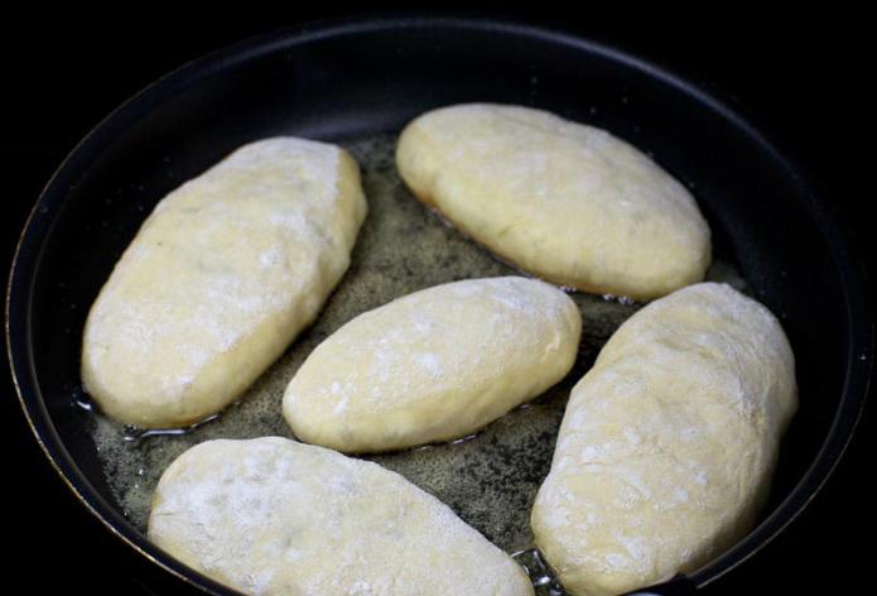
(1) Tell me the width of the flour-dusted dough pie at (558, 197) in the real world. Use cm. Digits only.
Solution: 5.2
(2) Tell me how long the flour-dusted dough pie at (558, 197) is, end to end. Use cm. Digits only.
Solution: 11.0
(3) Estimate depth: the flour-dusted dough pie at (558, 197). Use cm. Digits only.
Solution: 56.6
